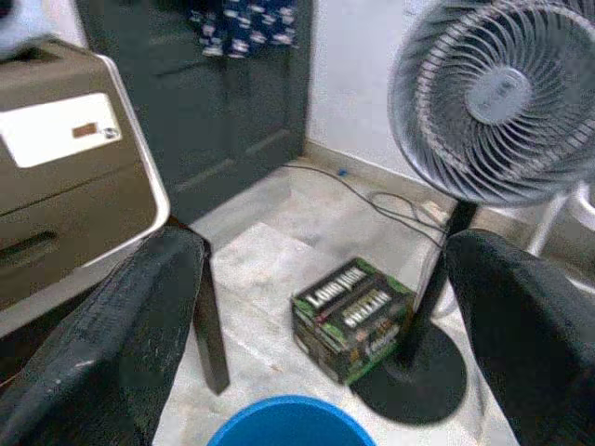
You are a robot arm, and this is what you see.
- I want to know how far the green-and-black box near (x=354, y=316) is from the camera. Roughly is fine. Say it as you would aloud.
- Eighty-one centimetres.
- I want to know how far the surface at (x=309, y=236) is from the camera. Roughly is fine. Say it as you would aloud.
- One hundred twenty-two centimetres.
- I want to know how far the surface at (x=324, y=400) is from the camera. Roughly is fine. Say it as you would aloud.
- Eighty-three centimetres.
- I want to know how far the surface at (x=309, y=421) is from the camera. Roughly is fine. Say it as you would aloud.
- Sixty centimetres.
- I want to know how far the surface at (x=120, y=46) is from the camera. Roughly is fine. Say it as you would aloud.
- Eighty-six centimetres.
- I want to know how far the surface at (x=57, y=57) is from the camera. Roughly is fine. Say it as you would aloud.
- Forty-one centimetres.
